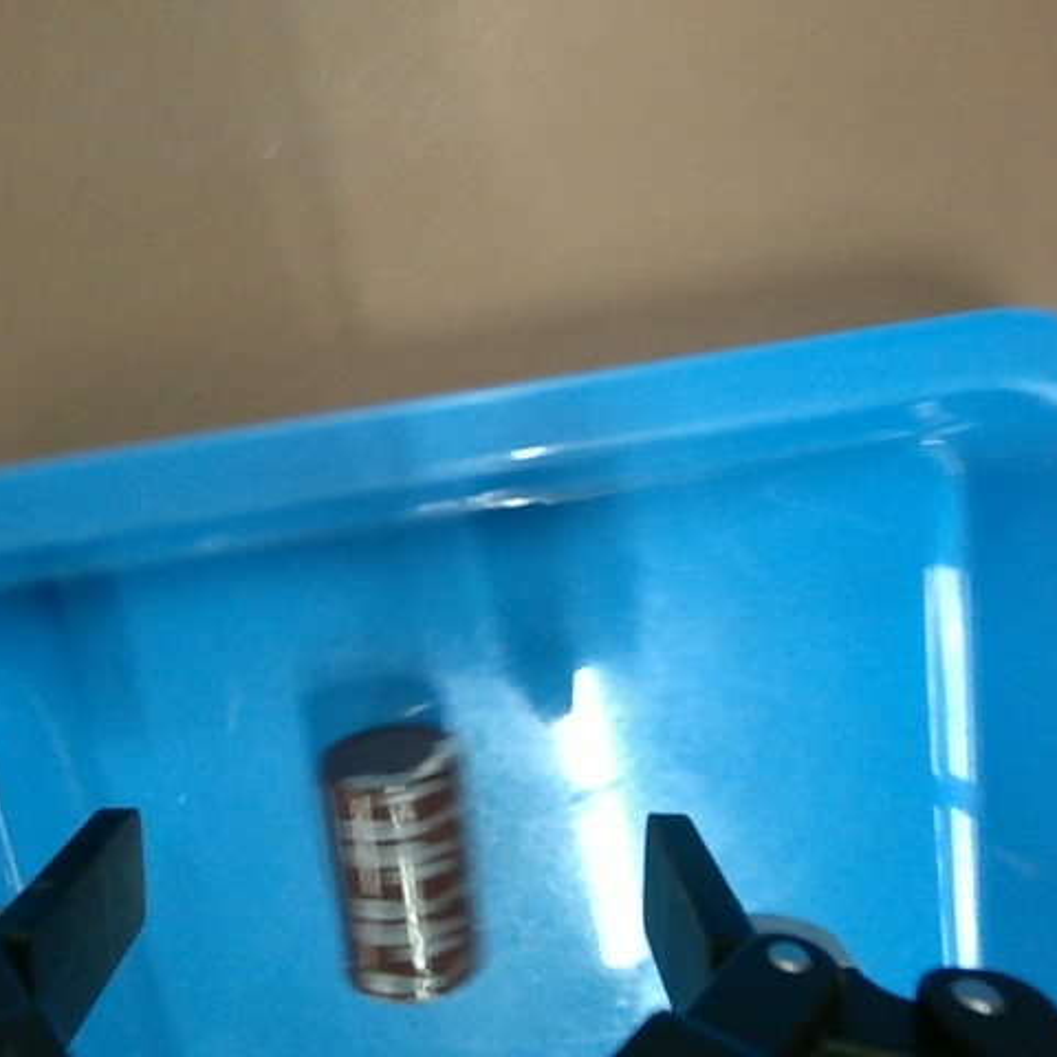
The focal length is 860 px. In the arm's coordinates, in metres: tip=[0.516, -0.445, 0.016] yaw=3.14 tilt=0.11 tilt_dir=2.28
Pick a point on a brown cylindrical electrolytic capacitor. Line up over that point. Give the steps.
Brown cylindrical electrolytic capacitor: pixel (393, 776)
Going straight down, the gripper lands at: (393, 860)
Error right in the image ≈ 0.001 m
Error up in the image ≈ 0.022 m
Image right, in the arm's axes = (cos(yaw), sin(yaw)) = (cos(3.14), sin(3.14)) = (-1.000, 0.002)
Image up, in the arm's axes = (-sin(yaw), cos(yaw)) = (-0.002, -1.000)
Move = error right · image right + error up · image up = 0.001 · (-1.000, 0.002) + 0.022 · (-0.002, -1.000) = (-0.001, -0.022) m
Goal = tip + move = (0.516, -0.445) + (-0.001, -0.022) = (0.515, -0.467) m
Distance to move = √((-0.001)² + (-0.022)²) = 0.022 m
Lined up already (within 0.02 m)? 0.022 ≥ 0.02, so no
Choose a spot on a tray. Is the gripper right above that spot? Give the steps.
Tray: pixel (804, 595)
Going straight down, the gripper lands at: (393, 860)
Error right in the image ≈ 0.089 m
Error up in the image ≈ 0.044 m
Image right, in the arm's axes = (cos(yaw), sin(yaw)) = (cos(3.14), sin(3.14)) = (-1.000, 0.002)
Image up, in the arm's axes = (-sin(yaw), cos(yaw)) = (-0.002, -1.000)
Move = error right · image right + error up · image up = 0.089 · (-1.000, 0.002) + 0.044 · (-0.002, -1.000) = (-0.089, -0.044) m
Goal = tip + move = (0.516, -0.445) + (-0.089, -0.044) = (0.427, -0.489) m
Distance to move = √((-0.089)² + (-0.044)²) = 0.099 m
Lined up (within 0.02 m)? 0.099 ≥ 0.02, so no
